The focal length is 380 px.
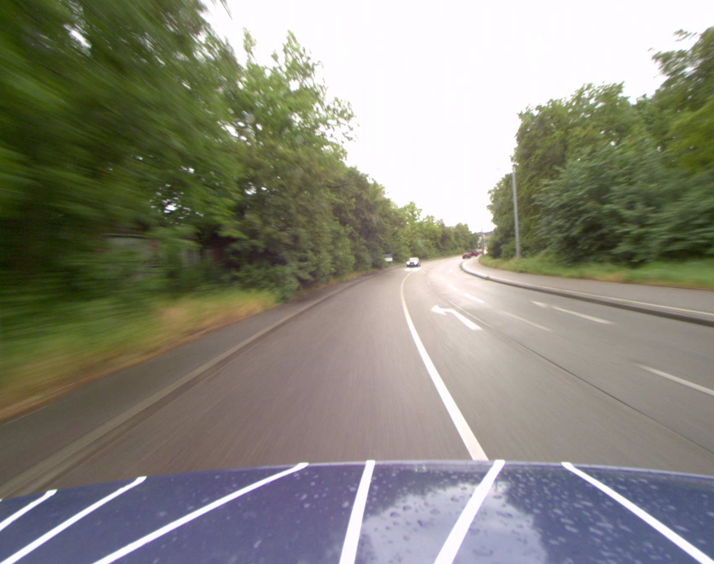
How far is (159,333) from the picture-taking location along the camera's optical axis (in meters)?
7.15

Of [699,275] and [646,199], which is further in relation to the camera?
[646,199]

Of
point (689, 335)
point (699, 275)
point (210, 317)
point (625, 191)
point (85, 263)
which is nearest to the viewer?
point (85, 263)

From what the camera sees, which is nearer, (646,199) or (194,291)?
(194,291)

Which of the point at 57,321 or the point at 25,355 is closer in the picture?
the point at 25,355

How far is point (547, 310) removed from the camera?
11.6 m

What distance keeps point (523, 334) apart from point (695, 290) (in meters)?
7.58

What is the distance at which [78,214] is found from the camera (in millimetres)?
6627

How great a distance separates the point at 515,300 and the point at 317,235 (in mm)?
10092

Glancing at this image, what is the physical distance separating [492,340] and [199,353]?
581cm

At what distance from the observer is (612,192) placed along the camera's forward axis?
2110 centimetres

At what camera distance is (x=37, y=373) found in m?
4.74

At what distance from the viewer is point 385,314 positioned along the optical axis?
1246 cm

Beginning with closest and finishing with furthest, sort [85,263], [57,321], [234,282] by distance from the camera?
[57,321]
[85,263]
[234,282]

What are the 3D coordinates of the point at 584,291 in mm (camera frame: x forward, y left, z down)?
(14556, -8913, 363)

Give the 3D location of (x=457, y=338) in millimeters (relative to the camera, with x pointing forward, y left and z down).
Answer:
(8361, -2224, 1221)

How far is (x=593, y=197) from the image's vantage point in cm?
2095

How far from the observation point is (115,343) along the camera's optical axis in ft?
19.6

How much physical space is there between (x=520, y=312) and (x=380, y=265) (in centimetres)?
4013

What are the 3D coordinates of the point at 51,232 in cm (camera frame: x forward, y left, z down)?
(792, 613, -100)

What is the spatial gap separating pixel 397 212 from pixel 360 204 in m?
7.01

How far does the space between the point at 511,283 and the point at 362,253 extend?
17474 mm

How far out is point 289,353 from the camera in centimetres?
741
